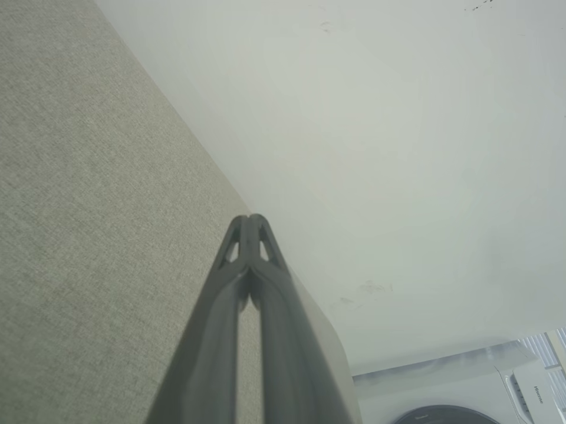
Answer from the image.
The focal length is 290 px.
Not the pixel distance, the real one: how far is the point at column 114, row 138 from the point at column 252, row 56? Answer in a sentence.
The point at column 252, row 56 lies at a distance from the point at column 114, row 138 of about 15 inches.
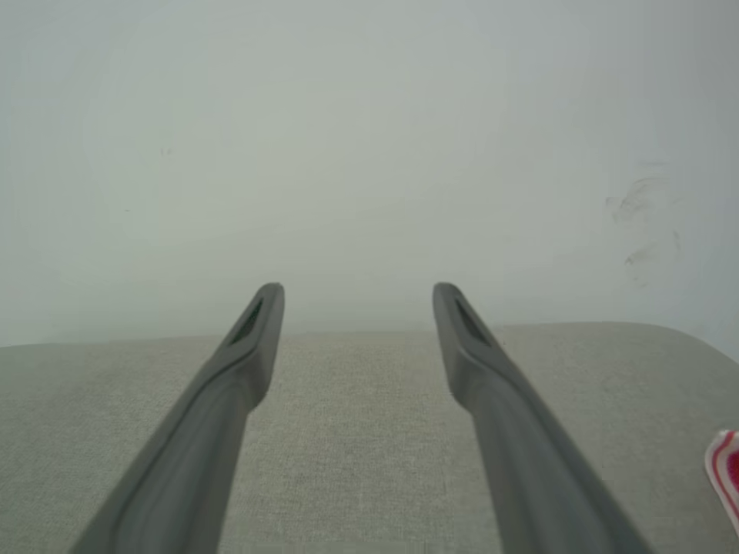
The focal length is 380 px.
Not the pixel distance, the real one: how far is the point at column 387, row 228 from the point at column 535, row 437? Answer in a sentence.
The point at column 535, row 437 lies at a distance from the point at column 387, row 228 of about 22 inches.
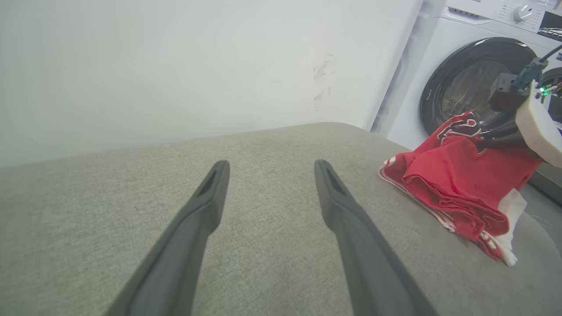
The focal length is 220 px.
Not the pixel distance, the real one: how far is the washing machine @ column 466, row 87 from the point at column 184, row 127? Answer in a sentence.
The point at column 184, row 127 lies at a distance from the washing machine @ column 466, row 87 of about 43 inches.
